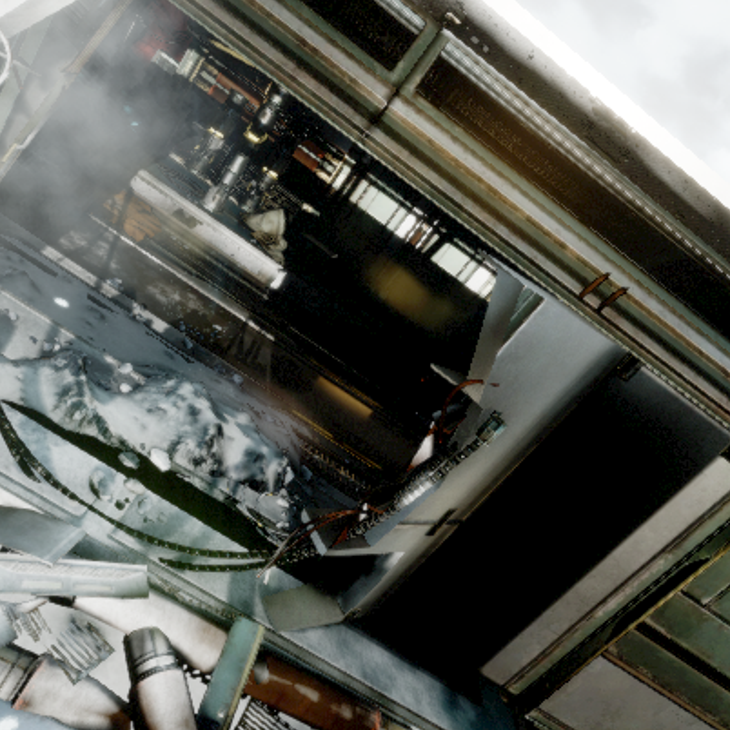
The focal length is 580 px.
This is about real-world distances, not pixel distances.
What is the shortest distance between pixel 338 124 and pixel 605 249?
201 centimetres

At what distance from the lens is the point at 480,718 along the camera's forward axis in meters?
4.43

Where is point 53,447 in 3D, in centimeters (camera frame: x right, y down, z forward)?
(-207, 54, 382)

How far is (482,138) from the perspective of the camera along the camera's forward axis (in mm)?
8733

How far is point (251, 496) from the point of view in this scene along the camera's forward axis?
4.73 meters

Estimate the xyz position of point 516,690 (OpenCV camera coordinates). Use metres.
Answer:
(1.23, 2.64, 4.87)

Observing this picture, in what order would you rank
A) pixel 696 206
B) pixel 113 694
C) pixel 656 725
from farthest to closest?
pixel 696 206 > pixel 656 725 > pixel 113 694

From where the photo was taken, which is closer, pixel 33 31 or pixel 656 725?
pixel 33 31

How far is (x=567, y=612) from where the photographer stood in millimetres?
4544

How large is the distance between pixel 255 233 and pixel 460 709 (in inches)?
326

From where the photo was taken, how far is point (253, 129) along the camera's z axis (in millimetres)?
9577

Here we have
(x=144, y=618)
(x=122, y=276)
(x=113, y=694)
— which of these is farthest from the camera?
(x=122, y=276)

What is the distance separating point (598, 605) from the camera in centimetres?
451

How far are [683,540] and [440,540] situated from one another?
68.6 inches

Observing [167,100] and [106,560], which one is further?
[167,100]

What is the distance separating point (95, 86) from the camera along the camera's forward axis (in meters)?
11.9

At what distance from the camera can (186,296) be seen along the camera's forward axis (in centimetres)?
788

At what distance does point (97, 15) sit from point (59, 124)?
7149 millimetres

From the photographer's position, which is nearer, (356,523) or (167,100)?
(356,523)

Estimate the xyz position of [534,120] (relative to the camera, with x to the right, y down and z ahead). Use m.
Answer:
(1.34, -1.95, 4.59)

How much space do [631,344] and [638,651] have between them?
7.74 ft

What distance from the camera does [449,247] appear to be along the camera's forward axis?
11.7 m

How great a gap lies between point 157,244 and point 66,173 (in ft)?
5.26
